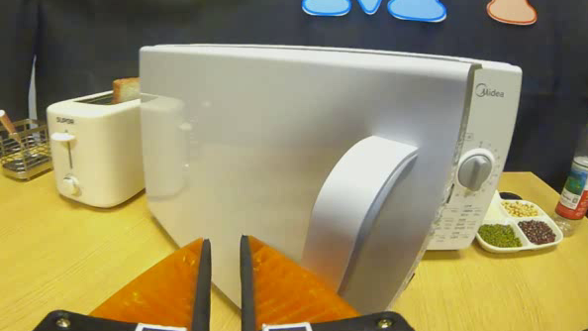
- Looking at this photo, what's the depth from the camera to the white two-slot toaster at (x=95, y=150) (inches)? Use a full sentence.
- The white two-slot toaster at (x=95, y=150) lies at roughly 13.3 inches from the camera.
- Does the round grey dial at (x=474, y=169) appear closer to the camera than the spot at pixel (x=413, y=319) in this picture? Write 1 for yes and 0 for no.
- 0
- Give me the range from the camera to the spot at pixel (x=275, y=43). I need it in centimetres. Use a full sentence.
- Relative to the camera, the spot at pixel (x=275, y=43) sits at a depth of 67.9 centimetres.
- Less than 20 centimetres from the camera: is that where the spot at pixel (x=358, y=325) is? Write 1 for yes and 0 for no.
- 1
